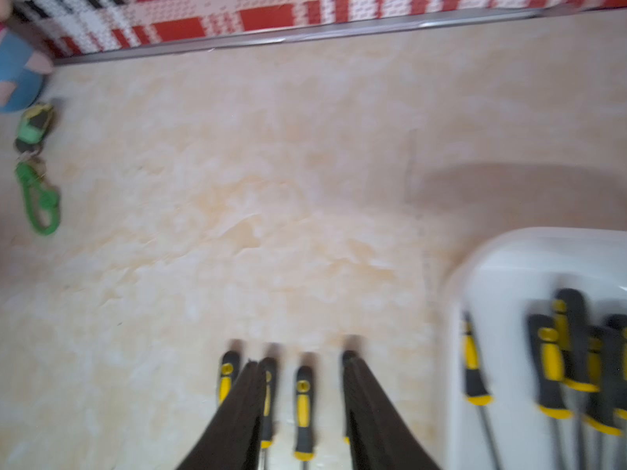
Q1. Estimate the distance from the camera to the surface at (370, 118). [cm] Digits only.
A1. 25.5

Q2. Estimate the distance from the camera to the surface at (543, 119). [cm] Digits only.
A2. 23.2

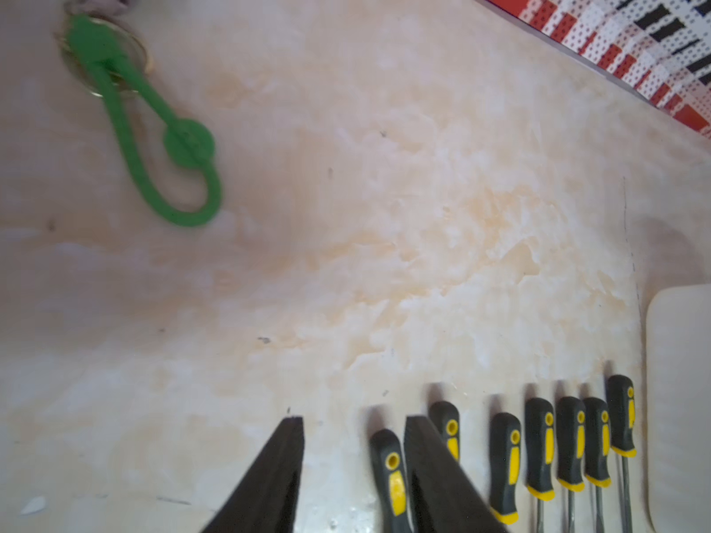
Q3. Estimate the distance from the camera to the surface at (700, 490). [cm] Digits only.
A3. 24.1

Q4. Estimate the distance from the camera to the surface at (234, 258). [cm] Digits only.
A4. 15.2

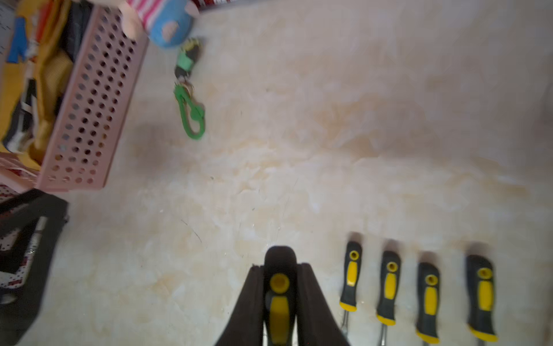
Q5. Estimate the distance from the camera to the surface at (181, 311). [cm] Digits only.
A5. 26.4

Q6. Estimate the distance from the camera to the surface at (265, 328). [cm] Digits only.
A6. 8.0

